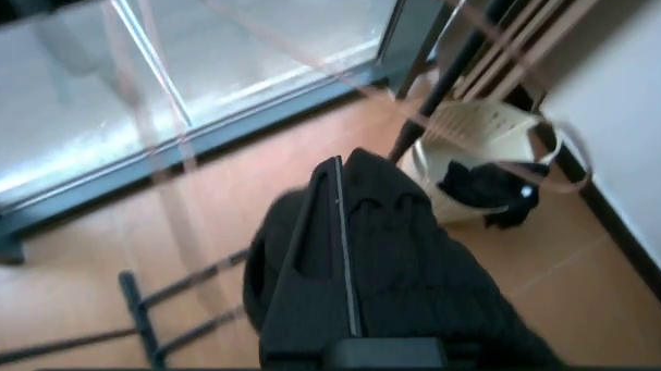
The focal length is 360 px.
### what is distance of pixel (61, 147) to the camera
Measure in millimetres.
1107 millimetres

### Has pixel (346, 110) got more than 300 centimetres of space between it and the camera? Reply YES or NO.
NO

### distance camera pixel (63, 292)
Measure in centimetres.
115.3 centimetres

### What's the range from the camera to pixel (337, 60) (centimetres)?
143.4 centimetres

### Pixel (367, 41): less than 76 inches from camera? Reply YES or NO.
YES

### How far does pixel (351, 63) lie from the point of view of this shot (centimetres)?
148.8 centimetres

